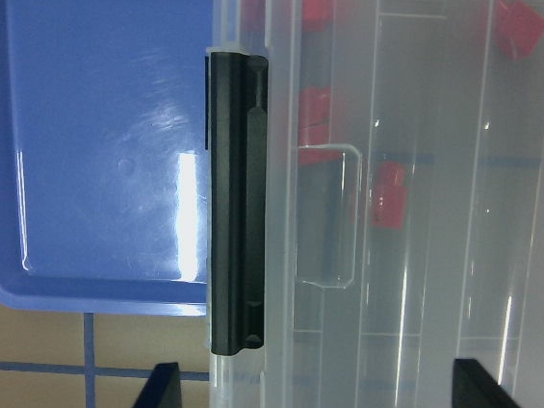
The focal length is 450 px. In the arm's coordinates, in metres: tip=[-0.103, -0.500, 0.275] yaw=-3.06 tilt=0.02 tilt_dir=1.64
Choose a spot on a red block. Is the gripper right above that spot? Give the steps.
Red block: pixel (521, 26)
Going straight down, the gripper lands at: (294, 233)
Gap right in the picture ≈ 0.199 m
Gap up in the picture ≈ 0.179 m
Picture right, in the arm's axes = (cos(yaw), sin(yaw)) = (cos(-3.06), sin(-3.06)) = (-0.997, -0.082)
Picture up, in the arm's axes = (-sin(yaw), cos(yaw)) = (0.082, -0.997)
Move = gap right * picture right + gap up * picture up = 0.199 * (-0.997, -0.082) + 0.179 * (0.082, -0.997) = (-0.184, -0.195) m
Goal = tip + move = (-0.103, -0.500) + (-0.184, -0.195) = (-0.287, -0.695) m
Distance to move = sqrt((-0.184)^2 + (-0.195)^2) = 0.268 m
Lined up (within 0.02 m)? 0.268 >= 0.02, so no
